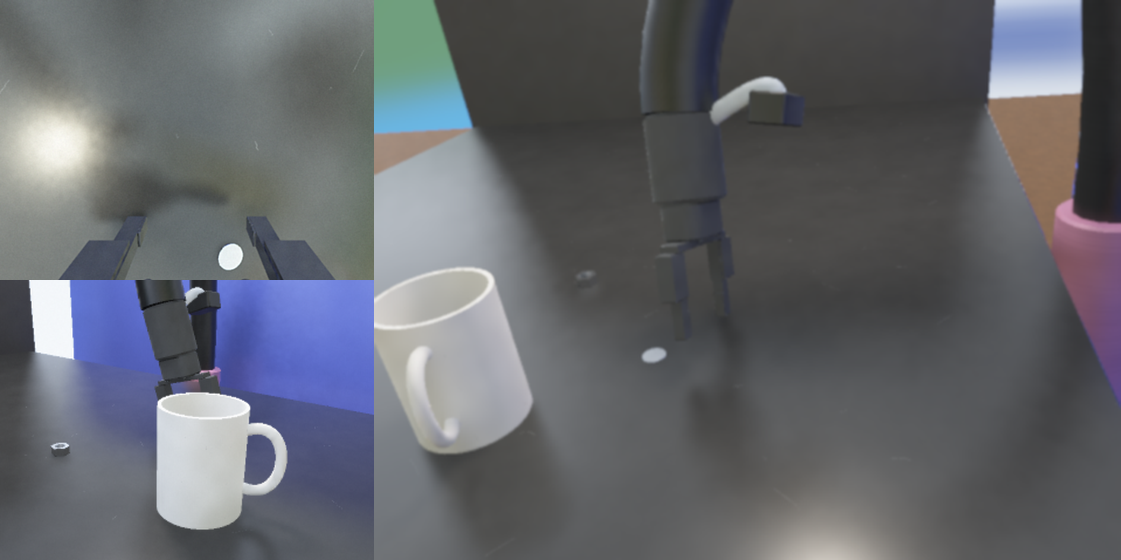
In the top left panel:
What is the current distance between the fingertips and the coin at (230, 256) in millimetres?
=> 47 mm
